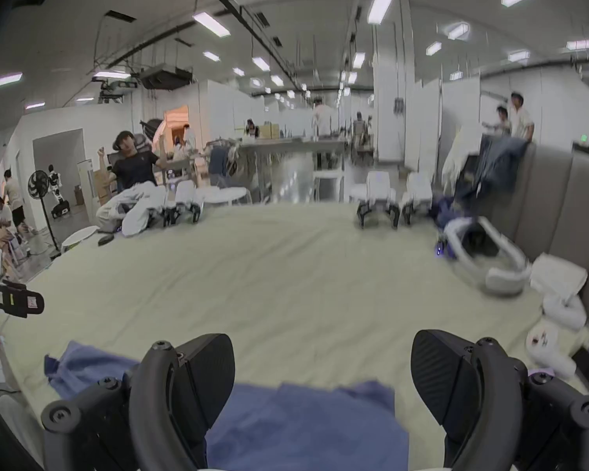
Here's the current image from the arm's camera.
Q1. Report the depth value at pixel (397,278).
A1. 48.2cm

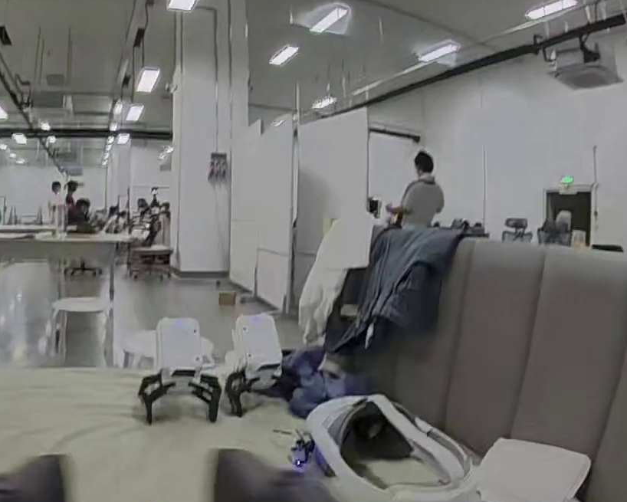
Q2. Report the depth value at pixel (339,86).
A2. 832.9cm

